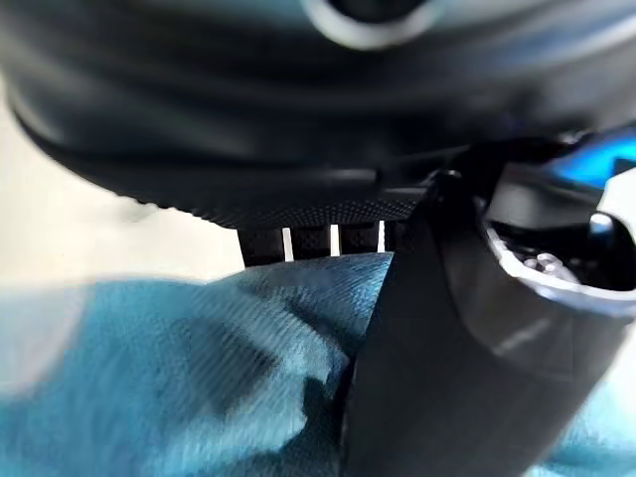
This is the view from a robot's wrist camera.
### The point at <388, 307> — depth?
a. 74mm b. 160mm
a

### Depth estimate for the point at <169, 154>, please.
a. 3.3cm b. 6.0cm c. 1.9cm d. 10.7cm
b

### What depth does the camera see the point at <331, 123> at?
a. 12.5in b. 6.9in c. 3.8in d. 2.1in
d

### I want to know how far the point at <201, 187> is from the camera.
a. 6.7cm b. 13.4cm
a

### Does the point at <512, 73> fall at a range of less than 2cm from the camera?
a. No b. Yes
a

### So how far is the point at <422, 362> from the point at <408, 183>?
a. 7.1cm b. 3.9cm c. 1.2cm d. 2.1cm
b

